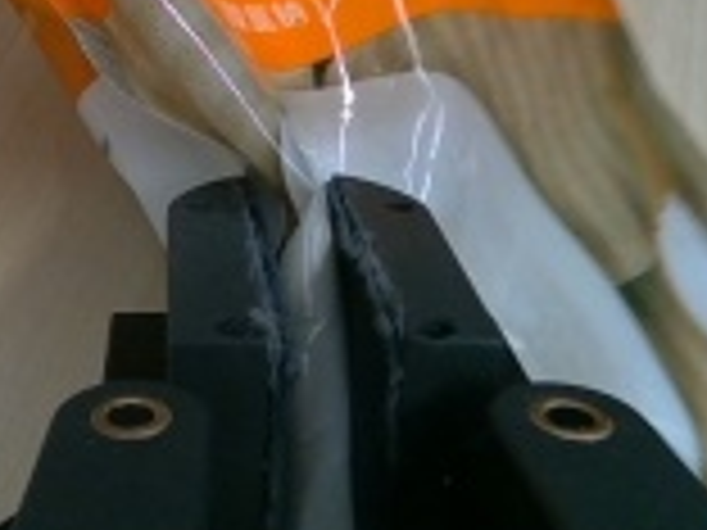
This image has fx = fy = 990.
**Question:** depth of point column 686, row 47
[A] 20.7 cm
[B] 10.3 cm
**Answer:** A

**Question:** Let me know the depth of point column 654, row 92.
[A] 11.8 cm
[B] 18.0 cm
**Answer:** B

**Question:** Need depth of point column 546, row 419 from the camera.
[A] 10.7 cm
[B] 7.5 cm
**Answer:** B

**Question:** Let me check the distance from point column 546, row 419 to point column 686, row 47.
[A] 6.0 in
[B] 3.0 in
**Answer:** A

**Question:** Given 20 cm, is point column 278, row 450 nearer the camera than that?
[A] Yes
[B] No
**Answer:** A

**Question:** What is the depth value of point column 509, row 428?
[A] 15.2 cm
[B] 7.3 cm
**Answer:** B

